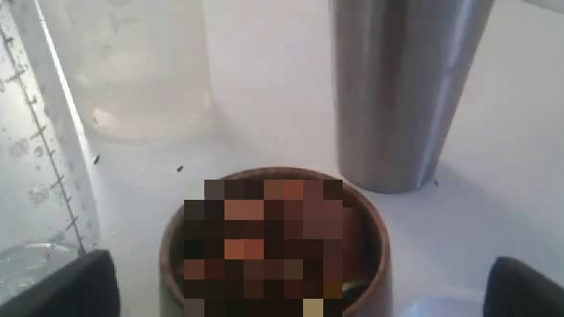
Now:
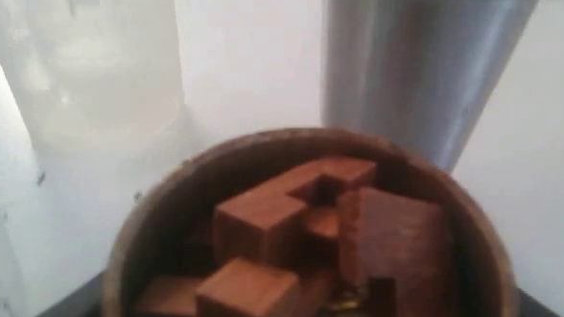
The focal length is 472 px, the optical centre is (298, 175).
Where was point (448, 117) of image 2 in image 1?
[439, 74]
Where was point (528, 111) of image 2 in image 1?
[518, 90]
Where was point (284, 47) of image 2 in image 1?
[297, 48]
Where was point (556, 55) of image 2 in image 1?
[545, 44]
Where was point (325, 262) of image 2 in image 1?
moved
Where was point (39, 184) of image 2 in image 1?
[95, 163]
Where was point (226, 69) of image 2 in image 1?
[247, 68]
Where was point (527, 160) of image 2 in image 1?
[518, 129]
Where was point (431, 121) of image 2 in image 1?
[425, 77]
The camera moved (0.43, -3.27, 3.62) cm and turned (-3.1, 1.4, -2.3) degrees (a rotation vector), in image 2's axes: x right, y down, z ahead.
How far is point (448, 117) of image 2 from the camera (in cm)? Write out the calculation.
Same point in image 1: (439, 74)
Lens distortion: small
Without the rotation = (439, 74) rotated by (3.1, -1.4, 2.3) degrees = (433, 53)
Parallax in y = 53 - 117 = -64 px
Pixels from centre = 53 - 175 = -122 px
Depth = (focal length * move down - pixels from centre * move ahead) / parallax = (472 * (-3.27) - (-122) * 3.62) / (-64) = (-1543.44 - (-441.64)) / (-64) = -1101.8 / (-64) = 17.2 cm
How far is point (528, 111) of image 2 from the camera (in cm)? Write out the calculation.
Same point in image 1: (518, 90)
Lens distortion: small
Without the rotation = (518, 90) rotated by (3.1, -1.4, 2.3) degrees = (510, 73)
Parallax in y = 73 - 111 = -38 px
Pixels from centre = 73 - 175 = -102 px
Depth = (focal length * move down - pixels from centre * move ahead) / parallax = (472 * (-3.27) - (-102) * 3.62) / (-38) = (-1543.44 - (-369.24)) / (-38) = -1174.2 / (-38) = 30.9 cm
